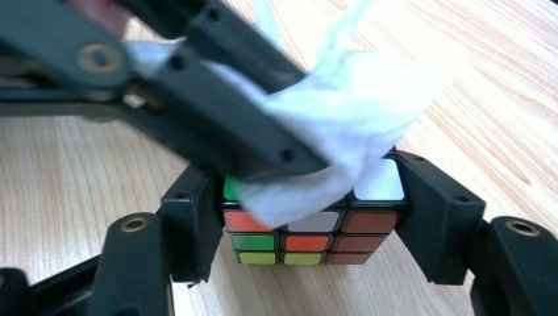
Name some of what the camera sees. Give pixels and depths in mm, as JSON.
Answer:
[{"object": "white wipe", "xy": [342, 124], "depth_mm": 51}, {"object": "puzzle cube", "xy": [309, 240], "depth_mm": 108}]

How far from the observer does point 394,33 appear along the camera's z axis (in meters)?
0.235

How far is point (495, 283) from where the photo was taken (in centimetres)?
6.9

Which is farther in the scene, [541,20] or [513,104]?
[541,20]

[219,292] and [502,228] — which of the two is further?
[219,292]

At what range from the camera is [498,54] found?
0.747 feet

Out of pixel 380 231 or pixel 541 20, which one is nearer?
pixel 380 231

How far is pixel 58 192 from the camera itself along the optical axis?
0.490 ft

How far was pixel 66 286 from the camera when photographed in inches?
2.64

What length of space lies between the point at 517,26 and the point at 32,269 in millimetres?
381

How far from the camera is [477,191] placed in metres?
0.162

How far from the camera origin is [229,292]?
0.129m

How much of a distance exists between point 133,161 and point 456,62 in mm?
239

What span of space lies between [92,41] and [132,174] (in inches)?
5.31

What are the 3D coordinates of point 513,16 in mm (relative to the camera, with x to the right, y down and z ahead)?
(213, -128, 257)

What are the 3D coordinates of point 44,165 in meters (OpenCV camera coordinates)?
(-0.130, 0.004, 0.157)

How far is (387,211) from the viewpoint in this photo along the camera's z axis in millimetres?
92

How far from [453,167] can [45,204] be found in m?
0.226
